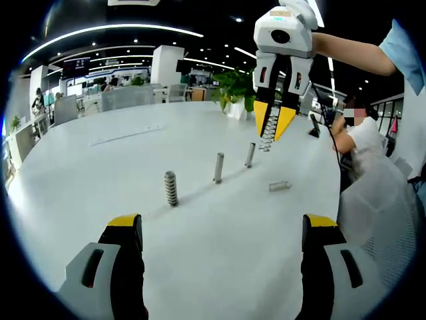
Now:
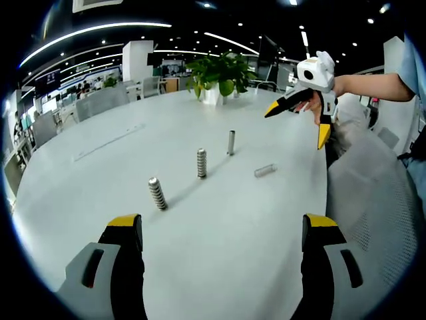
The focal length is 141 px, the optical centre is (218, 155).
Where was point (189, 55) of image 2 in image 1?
[218, 67]
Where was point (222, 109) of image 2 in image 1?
[245, 124]
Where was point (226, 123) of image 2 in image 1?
[247, 138]
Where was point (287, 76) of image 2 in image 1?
[311, 100]
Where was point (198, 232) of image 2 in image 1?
[203, 233]
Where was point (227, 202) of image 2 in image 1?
[238, 210]
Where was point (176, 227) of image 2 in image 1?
[182, 225]
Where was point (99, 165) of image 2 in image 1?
[116, 153]
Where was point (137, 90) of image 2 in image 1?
[163, 94]
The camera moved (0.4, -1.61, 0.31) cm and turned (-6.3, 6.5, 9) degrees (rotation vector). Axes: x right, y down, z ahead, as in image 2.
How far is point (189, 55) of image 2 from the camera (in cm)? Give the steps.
Same point in image 1: (218, 67)
Lens distortion: too large to triangulate
Depth ~ 502.1 cm
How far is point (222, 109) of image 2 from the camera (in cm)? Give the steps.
Same point in image 1: (245, 124)
Lens distortion: small
Corrected for the turn = (245, 124) rotated by (6.3, -6.5, -9) degrees = (223, 105)
Disparity in y = 105 - 109 = -4 px, too small to triangulate
Depth ~ 65.9 cm
